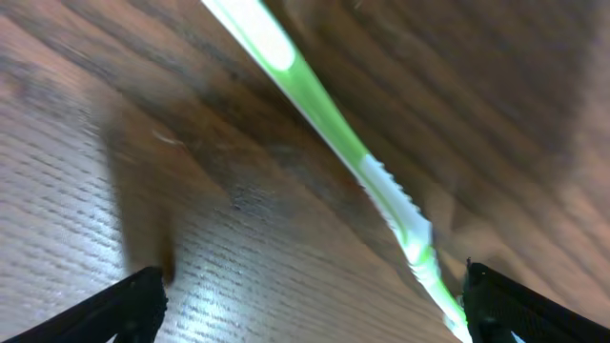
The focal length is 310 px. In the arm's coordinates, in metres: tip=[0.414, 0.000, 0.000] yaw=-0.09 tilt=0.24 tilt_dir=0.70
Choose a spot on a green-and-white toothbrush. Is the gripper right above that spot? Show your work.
Green-and-white toothbrush: pixel (244, 15)
Spot straight below the gripper: (299, 263)
Error right in the image ≈ -0.015 m
Error up in the image ≈ 0.074 m
Image right, in the arm's axes = (cos(yaw), sin(yaw)) = (cos(-0.09), sin(-0.09)) = (0.996, -0.090)
Image up, in the arm's axes = (-sin(yaw), cos(yaw)) = (0.090, 0.996)
Move = error right × image right + error up × image up = -0.015 × (0.996, -0.090) + 0.074 × (0.090, 0.996) = (-0.008, 0.075) m
Goal = tip + move = (0.414, 0.000) + (-0.008, 0.075) = (0.406, 0.075) m
Length of the move = √((-0.008)² + 0.075²) = 0.075 m
Lined up (within 0.02 m)? 0.075 ≥ 0.02, so no
